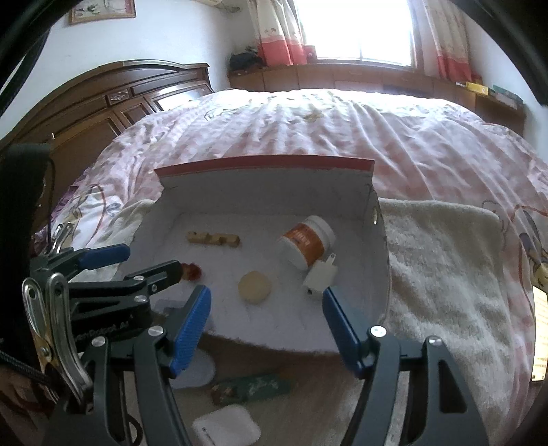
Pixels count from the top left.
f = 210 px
### Between the surface at (287, 83) and the surface at (295, 141), which is at greater depth?
surface at (287, 83)

### distance from the surface at (203, 359) to the surface at (295, 141) (cm)?
37.8

### What's the range from the camera to the surface at (275, 147) (cm)?
37.1

### how about the surface at (161, 301), is it farther than 9.5 cm from the camera
yes

